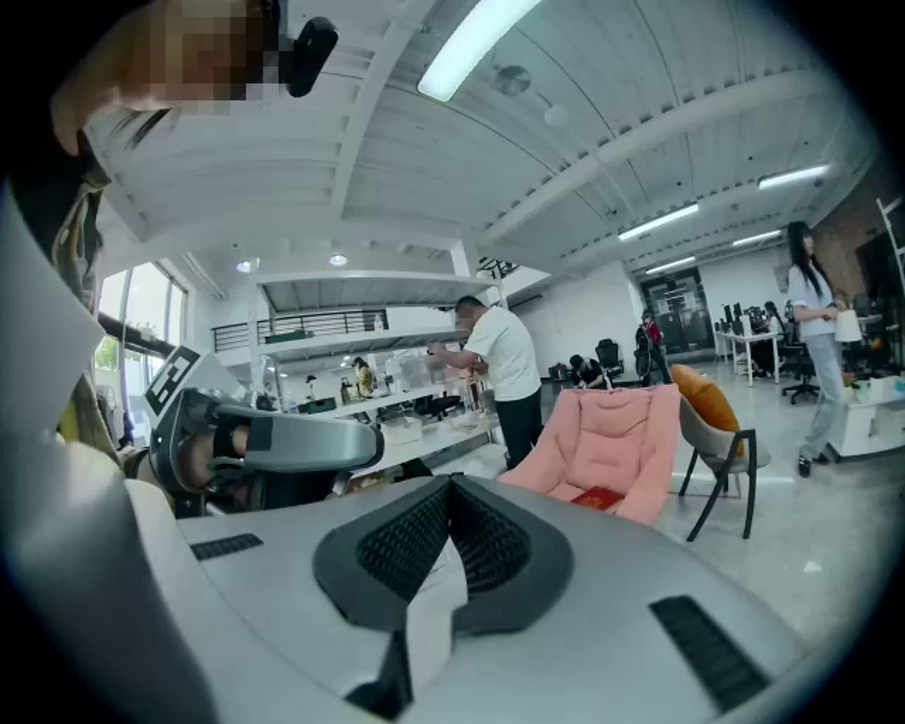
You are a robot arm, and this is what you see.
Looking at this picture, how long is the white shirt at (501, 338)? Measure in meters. ~0.631 meters.
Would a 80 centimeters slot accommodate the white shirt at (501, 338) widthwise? Yes.
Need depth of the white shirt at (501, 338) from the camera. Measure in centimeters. ~136.9 centimeters.
